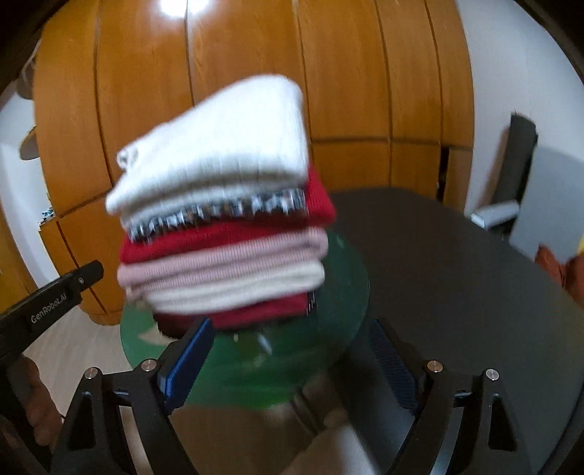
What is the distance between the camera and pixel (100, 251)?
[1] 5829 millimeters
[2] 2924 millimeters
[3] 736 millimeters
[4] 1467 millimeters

[3] 736 millimeters

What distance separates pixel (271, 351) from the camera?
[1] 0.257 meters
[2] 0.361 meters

[1] 0.257 meters

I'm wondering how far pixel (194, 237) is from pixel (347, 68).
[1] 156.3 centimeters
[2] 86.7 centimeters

[2] 86.7 centimeters

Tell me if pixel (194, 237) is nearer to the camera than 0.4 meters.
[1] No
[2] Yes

[2] Yes

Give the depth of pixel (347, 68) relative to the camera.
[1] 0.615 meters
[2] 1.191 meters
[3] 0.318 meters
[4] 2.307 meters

[1] 0.615 meters

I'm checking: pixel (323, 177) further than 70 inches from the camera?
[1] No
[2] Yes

[1] No

